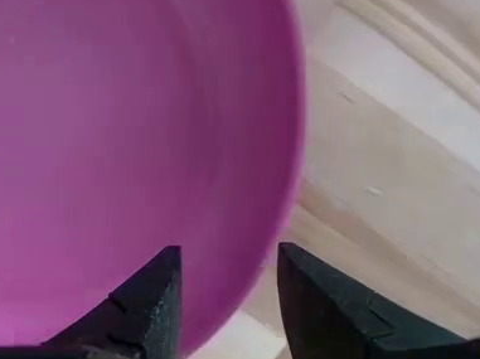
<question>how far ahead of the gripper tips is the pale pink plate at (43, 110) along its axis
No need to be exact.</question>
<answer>5 cm</answer>
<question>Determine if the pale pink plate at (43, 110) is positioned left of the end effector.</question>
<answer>yes</answer>
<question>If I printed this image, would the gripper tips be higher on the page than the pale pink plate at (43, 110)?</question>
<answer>no</answer>
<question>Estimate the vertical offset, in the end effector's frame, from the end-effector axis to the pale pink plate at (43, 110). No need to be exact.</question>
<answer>up by 3 cm</answer>
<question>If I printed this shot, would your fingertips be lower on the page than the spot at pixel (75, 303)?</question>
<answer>no</answer>
